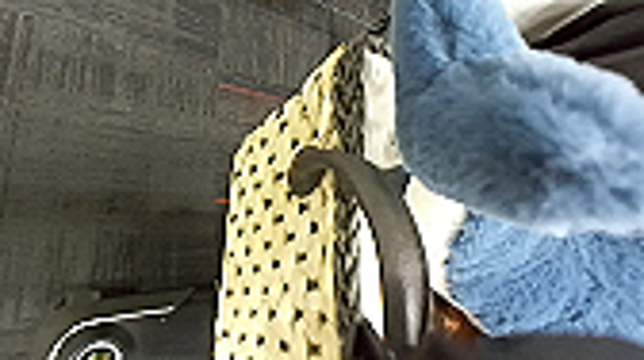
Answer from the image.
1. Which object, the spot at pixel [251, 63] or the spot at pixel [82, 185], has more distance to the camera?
the spot at pixel [251, 63]
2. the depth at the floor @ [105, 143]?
72.1 centimetres
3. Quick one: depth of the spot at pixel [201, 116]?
85.7 centimetres
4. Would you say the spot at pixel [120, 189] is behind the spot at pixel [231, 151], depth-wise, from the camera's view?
no
